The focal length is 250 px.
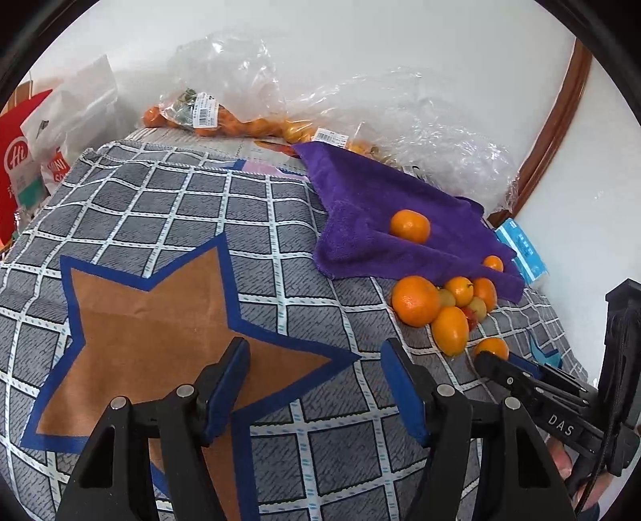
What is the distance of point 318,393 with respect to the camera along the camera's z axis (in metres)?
0.118

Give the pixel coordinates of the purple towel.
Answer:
(385, 225)

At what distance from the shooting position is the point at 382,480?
93mm

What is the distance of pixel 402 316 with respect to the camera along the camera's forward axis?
0.574 ft

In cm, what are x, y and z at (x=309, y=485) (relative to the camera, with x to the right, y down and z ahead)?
(-0.3, 9.4, 8.3)

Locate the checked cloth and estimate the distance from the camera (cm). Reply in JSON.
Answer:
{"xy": [168, 225], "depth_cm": 16.0}

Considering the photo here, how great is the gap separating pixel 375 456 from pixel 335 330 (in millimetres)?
81

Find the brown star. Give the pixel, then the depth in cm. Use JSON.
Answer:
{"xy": [160, 329], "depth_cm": 10.8}

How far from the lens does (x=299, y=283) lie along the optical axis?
0.164m

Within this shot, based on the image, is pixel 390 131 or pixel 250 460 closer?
pixel 250 460

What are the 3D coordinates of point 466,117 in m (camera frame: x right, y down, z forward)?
(0.366, -0.395, 0.423)

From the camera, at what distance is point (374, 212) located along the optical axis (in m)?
0.279

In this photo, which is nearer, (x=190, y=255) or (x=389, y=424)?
(x=389, y=424)

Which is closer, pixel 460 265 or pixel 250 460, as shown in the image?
pixel 250 460

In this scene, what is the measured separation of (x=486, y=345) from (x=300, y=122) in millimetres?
415

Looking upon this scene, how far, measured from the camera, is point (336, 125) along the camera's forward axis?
0.366m

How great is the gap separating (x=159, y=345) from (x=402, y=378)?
114mm

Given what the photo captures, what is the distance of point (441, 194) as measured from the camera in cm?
39.0

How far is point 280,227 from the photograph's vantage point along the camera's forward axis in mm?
197

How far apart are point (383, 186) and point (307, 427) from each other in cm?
34.2
